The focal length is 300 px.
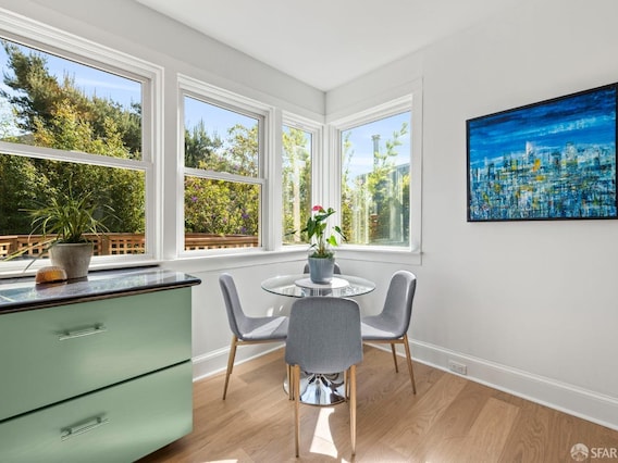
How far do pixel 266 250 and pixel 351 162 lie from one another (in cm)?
140

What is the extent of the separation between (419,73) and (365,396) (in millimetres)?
2663

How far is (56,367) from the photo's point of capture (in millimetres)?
1164

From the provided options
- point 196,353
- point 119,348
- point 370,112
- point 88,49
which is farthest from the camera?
point 370,112

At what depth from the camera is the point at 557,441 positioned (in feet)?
5.54

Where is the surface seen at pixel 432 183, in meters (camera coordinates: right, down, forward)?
(1.05, -0.41, 2.57)

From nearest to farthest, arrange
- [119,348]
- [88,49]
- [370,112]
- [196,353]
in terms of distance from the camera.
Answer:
[119,348], [88,49], [196,353], [370,112]

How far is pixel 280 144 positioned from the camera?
2956mm

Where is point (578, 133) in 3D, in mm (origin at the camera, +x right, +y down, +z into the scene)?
(1627, -597, 1868)

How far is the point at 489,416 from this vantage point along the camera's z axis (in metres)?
1.90

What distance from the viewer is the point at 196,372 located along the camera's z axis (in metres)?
2.26

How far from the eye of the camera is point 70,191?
70.8 inches

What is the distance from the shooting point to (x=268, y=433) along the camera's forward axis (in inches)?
67.0

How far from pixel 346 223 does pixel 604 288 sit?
210cm

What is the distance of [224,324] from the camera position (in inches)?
97.4

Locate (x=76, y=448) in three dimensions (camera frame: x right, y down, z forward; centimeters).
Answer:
(-99, 93, 121)

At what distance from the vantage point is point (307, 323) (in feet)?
4.95

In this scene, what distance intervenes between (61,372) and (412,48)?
322 centimetres

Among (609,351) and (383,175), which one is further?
(383,175)

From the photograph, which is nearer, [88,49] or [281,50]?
[88,49]

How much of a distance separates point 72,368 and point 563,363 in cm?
277

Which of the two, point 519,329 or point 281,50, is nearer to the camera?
point 519,329

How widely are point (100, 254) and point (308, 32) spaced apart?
226 centimetres
